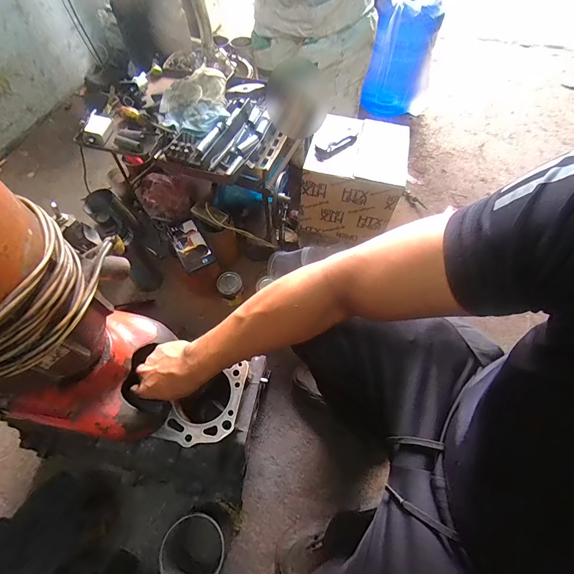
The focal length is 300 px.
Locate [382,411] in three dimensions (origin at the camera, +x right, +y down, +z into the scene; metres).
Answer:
(0.134, 0.174, 0.427)

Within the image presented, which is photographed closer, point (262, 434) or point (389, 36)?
point (262, 434)

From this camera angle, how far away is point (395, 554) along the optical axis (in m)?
0.341

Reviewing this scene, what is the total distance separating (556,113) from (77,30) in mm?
2067

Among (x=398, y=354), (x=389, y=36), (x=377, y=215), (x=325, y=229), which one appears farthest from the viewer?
(x=389, y=36)

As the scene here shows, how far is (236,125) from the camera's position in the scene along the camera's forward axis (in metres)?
0.699

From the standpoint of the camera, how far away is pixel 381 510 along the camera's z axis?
1.269 feet

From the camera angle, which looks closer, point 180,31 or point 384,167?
point 384,167

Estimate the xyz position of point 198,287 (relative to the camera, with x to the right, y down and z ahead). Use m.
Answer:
(-0.272, 0.001, 0.933)

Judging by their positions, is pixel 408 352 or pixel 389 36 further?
pixel 389 36

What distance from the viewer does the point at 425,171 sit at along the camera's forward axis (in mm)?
1170

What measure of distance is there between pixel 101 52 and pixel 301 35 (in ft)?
3.868

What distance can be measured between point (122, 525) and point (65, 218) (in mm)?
663

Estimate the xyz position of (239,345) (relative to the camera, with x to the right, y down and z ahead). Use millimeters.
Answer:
(-62, 75, 393)

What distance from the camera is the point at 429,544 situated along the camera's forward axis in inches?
13.52

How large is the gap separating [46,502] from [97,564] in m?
0.251

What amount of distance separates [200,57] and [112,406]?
3.346 ft

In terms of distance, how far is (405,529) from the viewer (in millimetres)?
353

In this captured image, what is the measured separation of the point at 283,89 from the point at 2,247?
2.677 ft

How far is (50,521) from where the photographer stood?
48.8 cm

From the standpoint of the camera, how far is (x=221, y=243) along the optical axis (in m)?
0.939

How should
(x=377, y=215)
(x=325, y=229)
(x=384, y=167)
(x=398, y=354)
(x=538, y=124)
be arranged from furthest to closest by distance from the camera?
(x=538, y=124) → (x=325, y=229) → (x=377, y=215) → (x=384, y=167) → (x=398, y=354)

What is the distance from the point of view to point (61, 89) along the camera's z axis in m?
1.360
